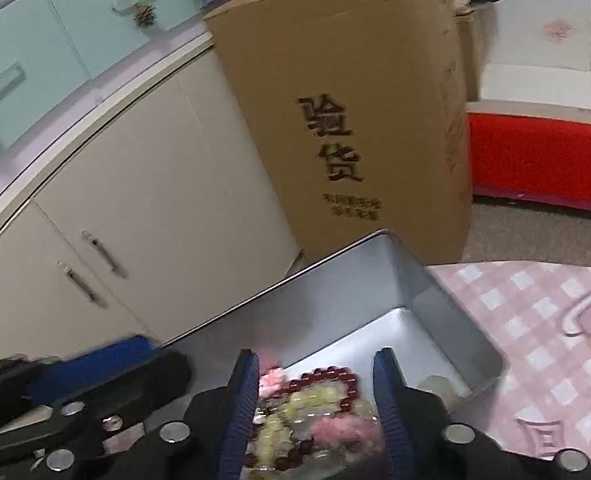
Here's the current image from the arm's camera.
Where along the depth axis is the cream cabinet at (113, 218), counting from the camera?
(A) 67 cm (B) 15 cm (C) 32 cm (D) 141 cm
Answer:
(A)
i need the depth for the red bench at (580, 168)
(A) 60 cm (B) 88 cm (C) 130 cm (D) 40 cm
Answer:
(B)
Give the depth of the point at (499, 122) relative to the camera.
(A) 93 cm (B) 52 cm (C) 166 cm (D) 296 cm
Answer:
(A)
I want to know how far the tall cardboard box at (365, 117) is from the camera.
(A) 73 cm (B) 137 cm
Answer:
(A)
What's the camera depth reading for the point at (494, 168)?
(A) 182 cm (B) 104 cm (C) 319 cm
Answer:
(B)
